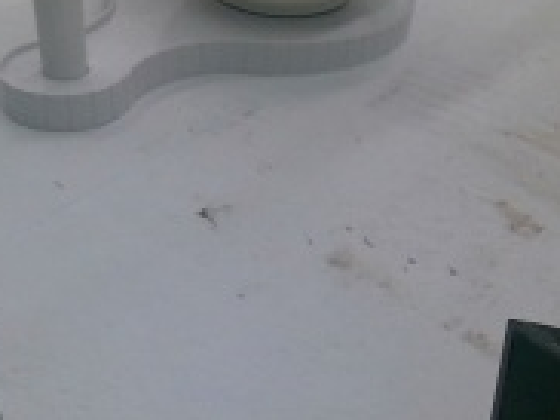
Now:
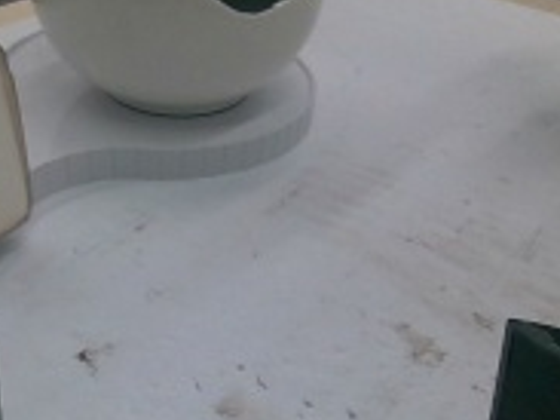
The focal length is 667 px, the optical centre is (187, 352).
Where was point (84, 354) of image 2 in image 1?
[204, 212]
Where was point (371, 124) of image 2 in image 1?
[469, 33]
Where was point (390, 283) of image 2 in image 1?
[488, 168]
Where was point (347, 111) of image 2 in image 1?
[445, 21]
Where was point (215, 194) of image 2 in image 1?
[319, 88]
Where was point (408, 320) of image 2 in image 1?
[506, 198]
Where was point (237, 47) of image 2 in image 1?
out of view
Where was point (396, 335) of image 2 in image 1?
[494, 210]
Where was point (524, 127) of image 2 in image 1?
out of view
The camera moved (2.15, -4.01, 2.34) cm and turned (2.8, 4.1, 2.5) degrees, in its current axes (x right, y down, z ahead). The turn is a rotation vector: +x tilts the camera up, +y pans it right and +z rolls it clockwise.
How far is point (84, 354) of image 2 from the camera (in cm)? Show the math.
Same point in image 1: (204, 212)
Lens distortion: small
With the camera's turn undone = (204, 212) rotated by (-2.8, -4.1, -2.5) degrees = (151, 246)
Shift in y = 246 − 354 = -108 px
Pixels from centre = 246 − 352 = -106 px
Depth = (focal length × move down − pixels from centre × move ahead) / shift = (667 × (-4.01) − (-106) × 2.34) / (-108) = (-2674.67 − (-248.04)) / (-108) = -2426.63 / (-108) = 22.5 cm
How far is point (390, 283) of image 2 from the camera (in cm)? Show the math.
Same point in image 1: (488, 168)
Lens distortion: small
With the camera's turn undone = (488, 168) rotated by (-2.8, -4.1, -2.5) degrees = (422, 196)
Shift in y = 196 − 283 = -87 px
Pixels from centre = 196 − 352 = -156 px
Depth = (focal length × move down − pixels from centre × move ahead) / shift = (667 × (-4.01) − (-156) × 2.34) / (-87) = (-2674.67 − (-365.04)) / (-87) = -2309.63 / (-87) = 26.5 cm
